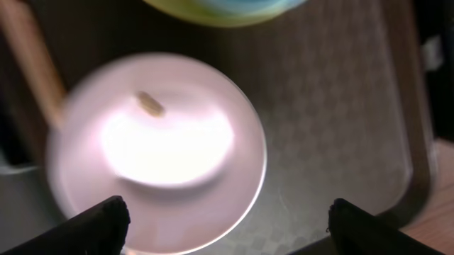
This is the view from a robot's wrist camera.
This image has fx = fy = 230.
**Looking at the image, how far left or right of the fingertips is the yellow plate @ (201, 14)?**
Left 0.020m.

**How far is the yellow plate beyond where the jaws currently end, along the gripper axis?**
0.116m.

**In this wrist-cam shot, should you move up or down to point straight at the yellow plate?**
Up.

